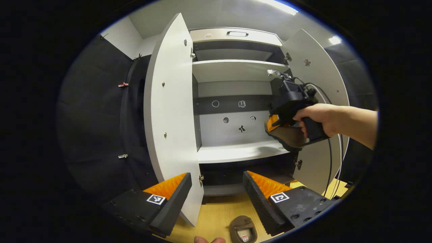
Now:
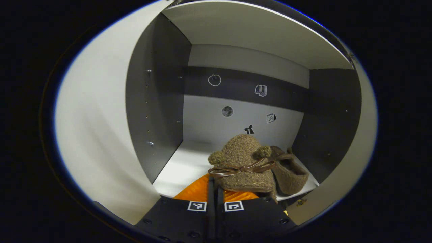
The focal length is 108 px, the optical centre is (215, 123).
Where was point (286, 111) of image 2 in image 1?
[260, 112]
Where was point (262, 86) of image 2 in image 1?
[242, 101]
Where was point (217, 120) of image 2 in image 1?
[221, 126]
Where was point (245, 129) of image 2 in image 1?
[239, 129]
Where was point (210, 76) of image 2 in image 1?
[212, 102]
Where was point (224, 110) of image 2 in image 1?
[224, 119]
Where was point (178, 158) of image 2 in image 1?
[203, 149]
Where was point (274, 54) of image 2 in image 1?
[244, 81]
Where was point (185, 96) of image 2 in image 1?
[200, 115]
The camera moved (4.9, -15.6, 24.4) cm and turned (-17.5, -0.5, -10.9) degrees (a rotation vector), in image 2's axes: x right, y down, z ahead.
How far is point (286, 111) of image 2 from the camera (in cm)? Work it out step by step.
Match in image 1: (260, 112)
Lens distortion: too large to triangulate
Depth ≈ 34.8 cm
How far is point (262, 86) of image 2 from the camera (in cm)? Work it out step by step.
Match in image 1: (242, 101)
Lens distortion: too large to triangulate
Depth ≈ 32.4 cm
